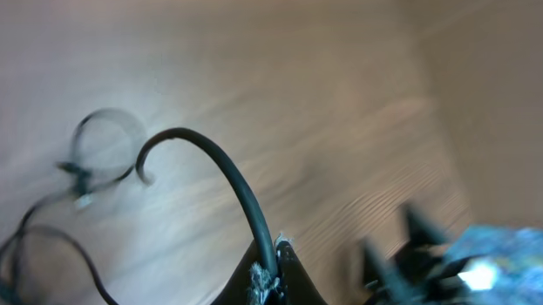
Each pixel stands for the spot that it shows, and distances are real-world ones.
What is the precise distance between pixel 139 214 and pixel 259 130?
24.7 centimetres

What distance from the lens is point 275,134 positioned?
549 millimetres

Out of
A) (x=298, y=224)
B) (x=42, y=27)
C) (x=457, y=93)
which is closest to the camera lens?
(x=42, y=27)

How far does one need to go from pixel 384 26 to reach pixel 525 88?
1.234 feet

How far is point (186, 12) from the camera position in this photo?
1.630 ft

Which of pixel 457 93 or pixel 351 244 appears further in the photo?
pixel 457 93

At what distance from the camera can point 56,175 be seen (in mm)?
368

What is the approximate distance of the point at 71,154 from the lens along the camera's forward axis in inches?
14.98

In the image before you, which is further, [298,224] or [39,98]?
[298,224]

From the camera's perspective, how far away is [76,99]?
39.3 cm

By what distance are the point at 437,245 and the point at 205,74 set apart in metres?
0.456

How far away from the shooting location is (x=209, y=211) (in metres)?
0.461

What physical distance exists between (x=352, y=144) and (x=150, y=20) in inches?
18.56

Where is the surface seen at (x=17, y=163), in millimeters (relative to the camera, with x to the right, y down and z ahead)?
(-316, 14, 352)

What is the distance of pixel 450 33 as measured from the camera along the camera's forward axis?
759mm

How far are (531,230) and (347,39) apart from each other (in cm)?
72.5

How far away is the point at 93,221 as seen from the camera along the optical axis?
380mm

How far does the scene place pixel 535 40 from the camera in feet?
2.085

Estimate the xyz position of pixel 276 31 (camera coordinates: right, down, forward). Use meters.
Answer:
(0.011, -0.252, 0.591)

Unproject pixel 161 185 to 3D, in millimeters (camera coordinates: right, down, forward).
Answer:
(-167, 50, 431)

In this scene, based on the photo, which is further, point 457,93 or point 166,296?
point 457,93

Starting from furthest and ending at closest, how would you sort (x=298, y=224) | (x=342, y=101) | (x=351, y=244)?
(x=342, y=101) > (x=351, y=244) > (x=298, y=224)

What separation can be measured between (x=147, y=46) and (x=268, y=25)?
0.248 meters
